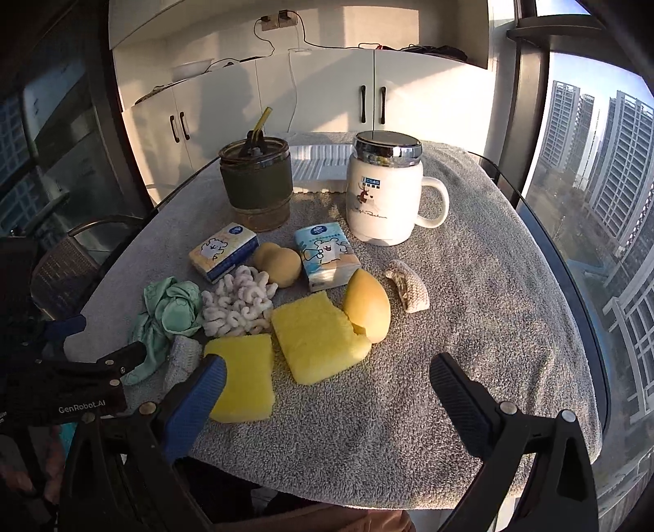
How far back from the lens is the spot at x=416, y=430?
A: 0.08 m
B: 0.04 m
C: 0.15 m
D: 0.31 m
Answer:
C
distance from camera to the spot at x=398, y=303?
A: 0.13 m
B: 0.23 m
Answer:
B
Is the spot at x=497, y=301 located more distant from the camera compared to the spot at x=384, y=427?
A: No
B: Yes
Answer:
B
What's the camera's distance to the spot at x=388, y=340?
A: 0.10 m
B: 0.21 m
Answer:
B
